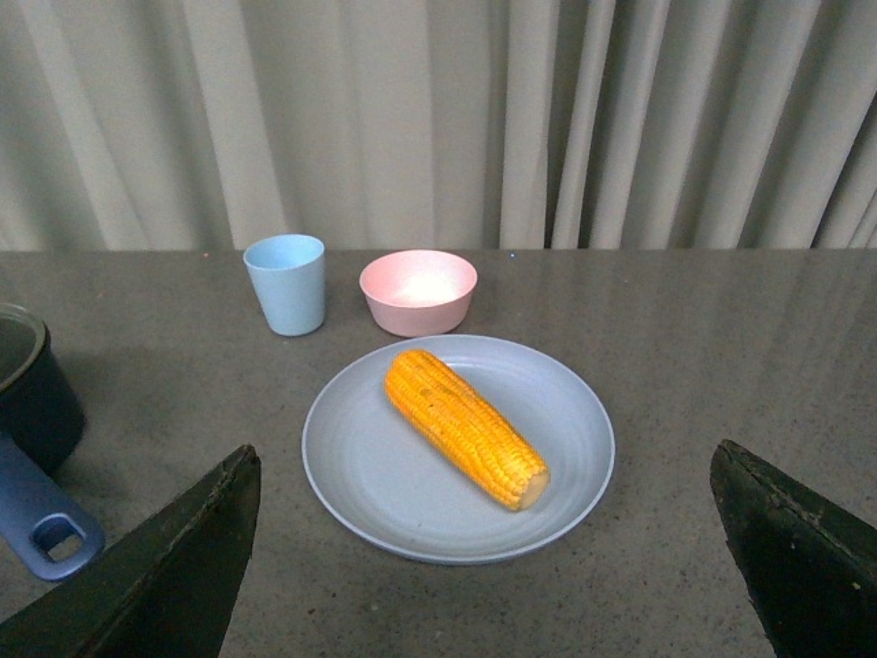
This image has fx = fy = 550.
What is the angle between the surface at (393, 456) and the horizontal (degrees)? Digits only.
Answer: 2
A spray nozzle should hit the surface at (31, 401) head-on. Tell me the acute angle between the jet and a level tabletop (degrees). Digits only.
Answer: 7
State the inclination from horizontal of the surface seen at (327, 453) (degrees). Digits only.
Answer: 38
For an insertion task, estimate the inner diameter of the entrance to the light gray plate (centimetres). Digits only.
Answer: 21
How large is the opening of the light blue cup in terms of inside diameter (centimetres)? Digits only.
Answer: 7
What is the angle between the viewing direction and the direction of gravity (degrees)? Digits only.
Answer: 57
